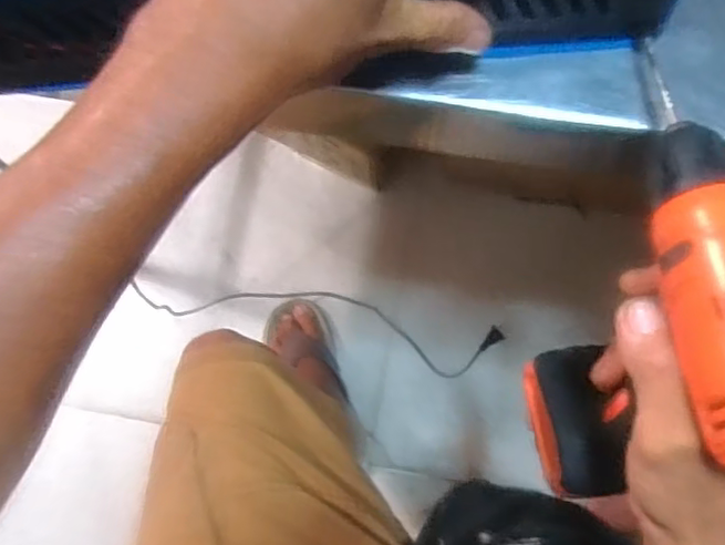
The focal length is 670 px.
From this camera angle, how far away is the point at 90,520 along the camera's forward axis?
109.0cm

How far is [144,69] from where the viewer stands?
23.5 cm

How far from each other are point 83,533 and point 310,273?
0.556 metres

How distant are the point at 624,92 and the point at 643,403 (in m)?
0.159

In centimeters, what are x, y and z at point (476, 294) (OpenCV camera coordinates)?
(18.0, 3.4, 104.5)

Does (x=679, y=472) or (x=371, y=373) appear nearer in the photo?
(x=679, y=472)

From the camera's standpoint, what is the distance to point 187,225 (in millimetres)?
1091

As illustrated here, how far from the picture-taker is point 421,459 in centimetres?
99.4

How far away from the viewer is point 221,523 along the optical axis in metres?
0.471

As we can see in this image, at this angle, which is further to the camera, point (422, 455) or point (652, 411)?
point (422, 455)

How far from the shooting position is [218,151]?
0.795 feet

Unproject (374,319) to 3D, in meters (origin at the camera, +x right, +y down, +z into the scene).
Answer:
(0.020, 0.076, 1.069)

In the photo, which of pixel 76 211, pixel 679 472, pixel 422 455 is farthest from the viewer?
pixel 422 455

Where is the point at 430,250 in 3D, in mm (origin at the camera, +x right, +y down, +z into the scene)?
(109, -34, 1066)

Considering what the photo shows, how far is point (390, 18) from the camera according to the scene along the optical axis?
0.911 feet

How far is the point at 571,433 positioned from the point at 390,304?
708 millimetres

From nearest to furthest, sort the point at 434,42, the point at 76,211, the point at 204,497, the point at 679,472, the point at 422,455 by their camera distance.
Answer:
the point at 76,211 < the point at 679,472 < the point at 434,42 < the point at 204,497 < the point at 422,455

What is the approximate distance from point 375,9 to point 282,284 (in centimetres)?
85.6

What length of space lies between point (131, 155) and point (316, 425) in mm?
359

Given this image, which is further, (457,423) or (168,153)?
(457,423)

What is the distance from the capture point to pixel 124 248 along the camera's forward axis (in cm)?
23.3

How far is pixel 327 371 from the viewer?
3.392ft

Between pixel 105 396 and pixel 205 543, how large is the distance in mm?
677
